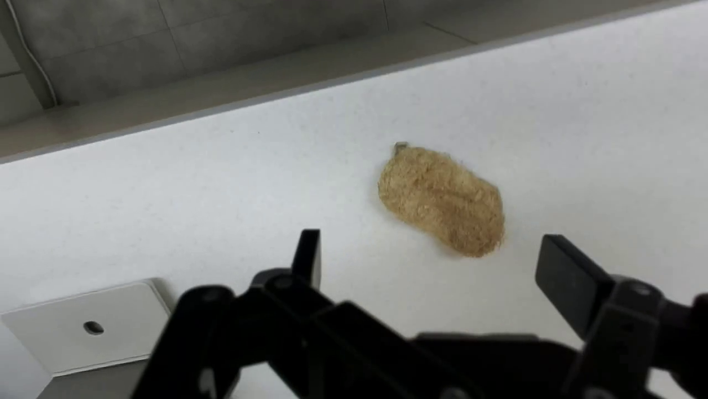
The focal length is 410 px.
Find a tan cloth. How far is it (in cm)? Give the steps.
Location: (442, 201)
Edge pixels: (385, 164), (504, 234)
Apparent size = sqrt((504 - 385)**2 + (234 - 164)**2) = 138 px
Actual size ~ 13.0 cm
Depth = focal length * actual size / apparent size = 410 * 13.0 / 138 = 38.6 cm
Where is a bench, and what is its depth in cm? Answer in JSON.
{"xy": [220, 193], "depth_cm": 39.0}
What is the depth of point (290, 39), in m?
1.168
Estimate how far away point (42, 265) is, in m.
0.435
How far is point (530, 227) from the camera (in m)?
0.393
